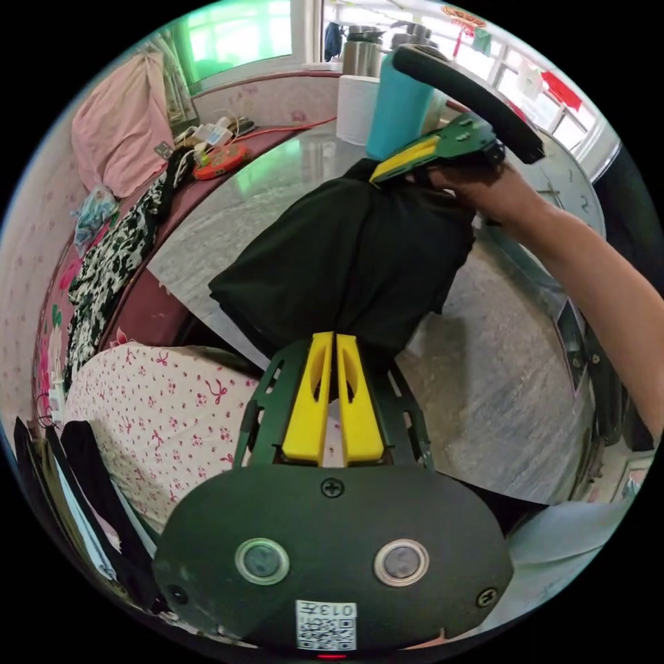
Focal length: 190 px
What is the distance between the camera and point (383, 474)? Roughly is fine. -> The camera sees point (383, 474) at a depth of 5cm.
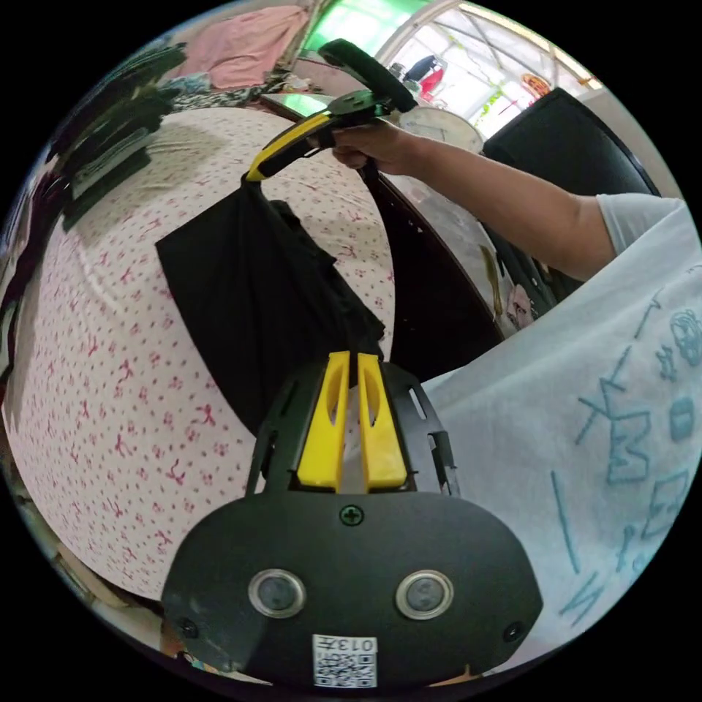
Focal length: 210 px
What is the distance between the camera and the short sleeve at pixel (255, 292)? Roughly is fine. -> The camera sees the short sleeve at pixel (255, 292) at a depth of 23cm.
